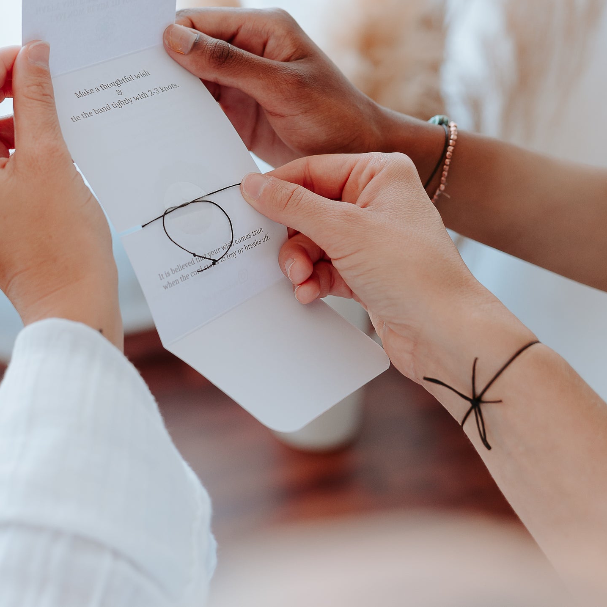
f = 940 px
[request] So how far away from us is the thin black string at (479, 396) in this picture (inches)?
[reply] Approximately 15.2in.
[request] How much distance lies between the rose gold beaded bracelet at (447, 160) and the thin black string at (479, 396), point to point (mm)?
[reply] Somewhere around 170mm.
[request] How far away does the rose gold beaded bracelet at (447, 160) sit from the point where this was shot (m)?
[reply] 0.521m, roughly.
